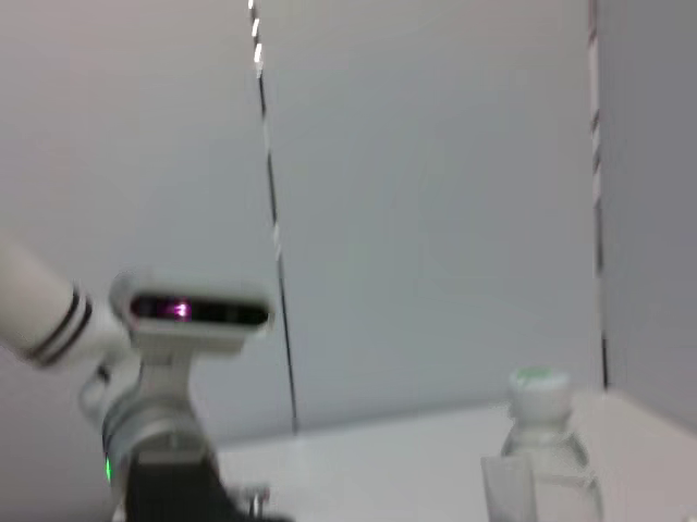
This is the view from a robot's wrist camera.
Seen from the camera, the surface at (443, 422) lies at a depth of 79 cm.
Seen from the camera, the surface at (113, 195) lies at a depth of 76 cm.
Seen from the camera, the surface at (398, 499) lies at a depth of 62 cm.
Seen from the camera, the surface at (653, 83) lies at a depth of 70 cm.
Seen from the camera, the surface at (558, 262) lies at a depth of 83 cm.
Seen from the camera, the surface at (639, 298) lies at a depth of 77 cm.
